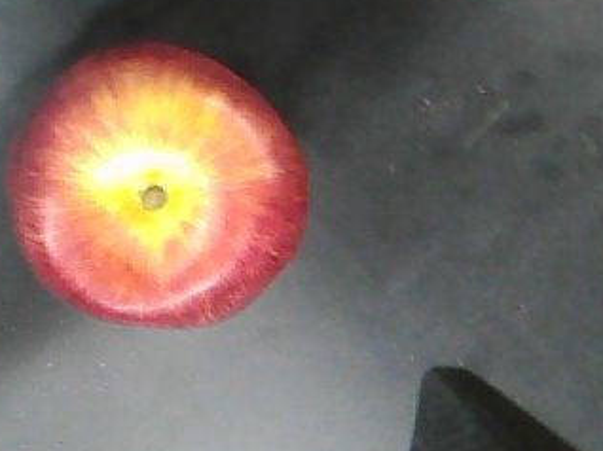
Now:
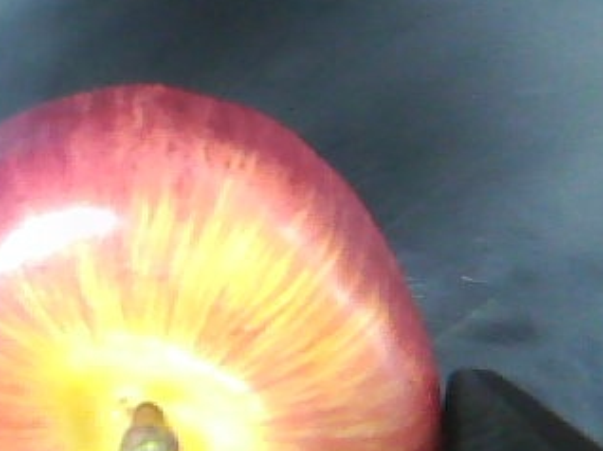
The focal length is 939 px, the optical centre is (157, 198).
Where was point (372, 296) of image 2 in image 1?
moved
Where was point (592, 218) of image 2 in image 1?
[570, 19]
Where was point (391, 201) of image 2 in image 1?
[404, 44]
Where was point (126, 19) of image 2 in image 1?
out of view
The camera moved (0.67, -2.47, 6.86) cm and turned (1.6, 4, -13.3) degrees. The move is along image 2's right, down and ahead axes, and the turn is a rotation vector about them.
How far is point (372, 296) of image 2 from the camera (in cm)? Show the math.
Same point in image 1: it moved, so can't triangulate
Depth by eye ≈ 11.0 cm
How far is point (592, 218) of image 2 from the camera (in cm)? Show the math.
Same point in image 1: (570, 19)
Lens distortion: too large to triangulate
Depth by eye ≈ 24.7 cm
